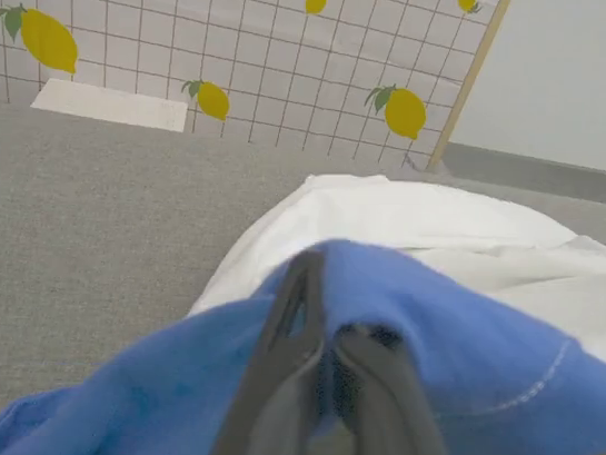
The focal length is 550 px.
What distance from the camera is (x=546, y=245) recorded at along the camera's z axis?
0.353 m

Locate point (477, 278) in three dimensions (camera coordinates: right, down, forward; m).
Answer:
(0.094, 0.027, 0.293)

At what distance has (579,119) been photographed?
1229 mm

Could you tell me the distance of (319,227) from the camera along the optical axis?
0.305 meters

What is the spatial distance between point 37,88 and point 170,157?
629mm

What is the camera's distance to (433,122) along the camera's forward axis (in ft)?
3.267

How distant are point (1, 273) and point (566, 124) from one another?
4.100ft

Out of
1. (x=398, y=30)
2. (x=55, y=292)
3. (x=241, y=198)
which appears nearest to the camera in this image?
(x=55, y=292)

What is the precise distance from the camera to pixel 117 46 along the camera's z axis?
0.859 meters

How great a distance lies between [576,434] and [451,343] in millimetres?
39

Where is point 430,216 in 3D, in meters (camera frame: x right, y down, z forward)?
(0.080, -0.007, 0.341)

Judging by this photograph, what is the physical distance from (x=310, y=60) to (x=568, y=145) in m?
0.718

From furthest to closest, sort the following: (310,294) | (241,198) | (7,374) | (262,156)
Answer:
(262,156)
(241,198)
(7,374)
(310,294)

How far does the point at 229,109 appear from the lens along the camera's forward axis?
0.943 m

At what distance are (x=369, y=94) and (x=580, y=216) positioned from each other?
534 mm

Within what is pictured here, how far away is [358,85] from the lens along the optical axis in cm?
93.8

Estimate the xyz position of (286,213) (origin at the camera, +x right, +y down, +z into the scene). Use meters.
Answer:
(-0.010, -0.008, 0.305)

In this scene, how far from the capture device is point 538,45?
1107 mm

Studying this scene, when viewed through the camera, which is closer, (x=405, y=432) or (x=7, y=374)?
(x=405, y=432)

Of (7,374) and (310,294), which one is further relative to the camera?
(7,374)

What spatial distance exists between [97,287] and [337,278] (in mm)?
204

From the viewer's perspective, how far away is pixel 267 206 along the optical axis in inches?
14.29

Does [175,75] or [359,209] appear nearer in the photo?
[359,209]
